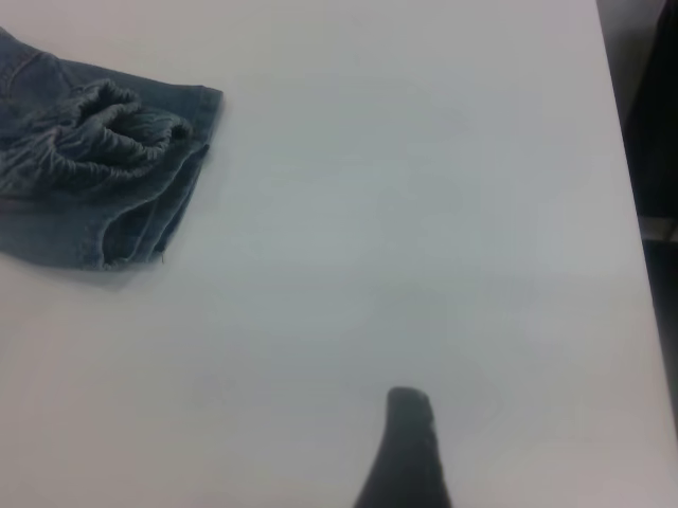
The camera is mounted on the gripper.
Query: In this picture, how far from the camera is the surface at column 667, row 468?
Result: 39.0 cm
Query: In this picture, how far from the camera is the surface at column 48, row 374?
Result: 43.5 cm
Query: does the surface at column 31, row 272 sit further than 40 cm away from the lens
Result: Yes
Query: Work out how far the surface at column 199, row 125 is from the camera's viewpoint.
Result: 54.1 cm
